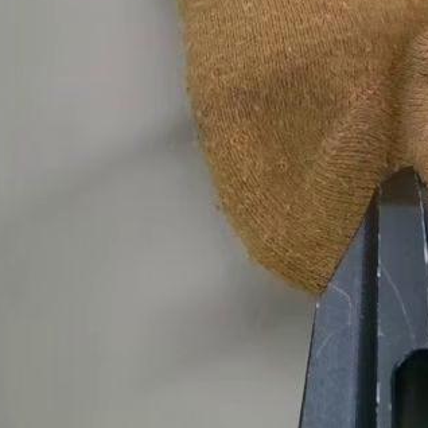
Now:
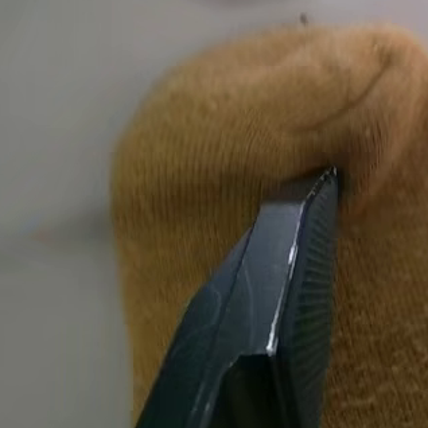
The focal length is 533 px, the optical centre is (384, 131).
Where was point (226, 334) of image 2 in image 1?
on the gripper
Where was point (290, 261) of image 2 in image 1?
on the gripper
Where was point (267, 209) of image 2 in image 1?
on the gripper
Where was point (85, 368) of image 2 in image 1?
out of view
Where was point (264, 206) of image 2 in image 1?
on the gripper
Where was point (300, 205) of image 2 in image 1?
on the gripper
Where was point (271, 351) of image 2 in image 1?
on the gripper
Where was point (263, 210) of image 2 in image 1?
on the gripper
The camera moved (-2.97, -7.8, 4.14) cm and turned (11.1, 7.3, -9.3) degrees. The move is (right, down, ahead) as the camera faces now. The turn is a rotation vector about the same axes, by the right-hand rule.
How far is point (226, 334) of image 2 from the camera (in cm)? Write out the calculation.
Same point in image 1: it moves with the camera, so can't triangulate
Depth ≈ 6.0 cm
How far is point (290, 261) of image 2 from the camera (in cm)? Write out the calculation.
Same point in image 1: it moves with the camera, so can't triangulate
Depth ≈ 6.9 cm
